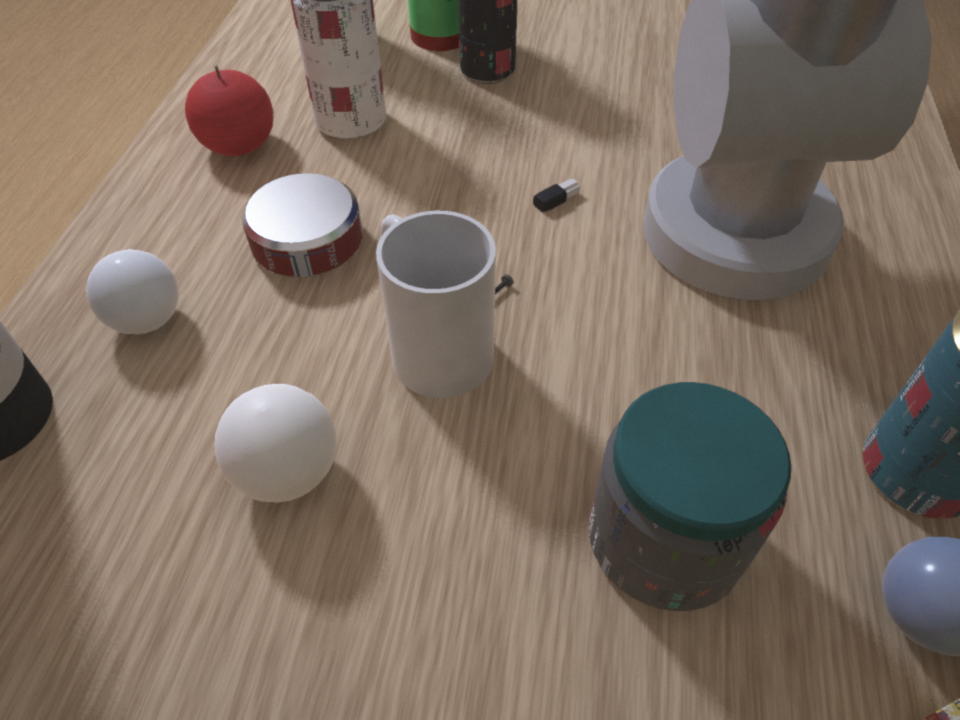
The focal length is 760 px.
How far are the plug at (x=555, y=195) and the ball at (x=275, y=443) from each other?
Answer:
~31.3 centimeters.
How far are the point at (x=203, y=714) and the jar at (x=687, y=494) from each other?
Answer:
~25.7 centimeters.
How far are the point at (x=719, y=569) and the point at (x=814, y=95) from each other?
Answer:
~27.3 centimeters.
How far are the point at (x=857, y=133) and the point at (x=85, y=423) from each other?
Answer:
~50.7 centimeters.
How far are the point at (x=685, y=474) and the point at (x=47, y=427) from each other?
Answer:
~38.9 centimeters.
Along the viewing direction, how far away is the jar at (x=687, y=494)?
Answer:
~34.0 centimeters.
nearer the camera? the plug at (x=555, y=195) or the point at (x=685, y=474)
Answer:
The point at (x=685, y=474).
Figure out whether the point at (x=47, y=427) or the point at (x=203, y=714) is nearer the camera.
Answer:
The point at (x=203, y=714).
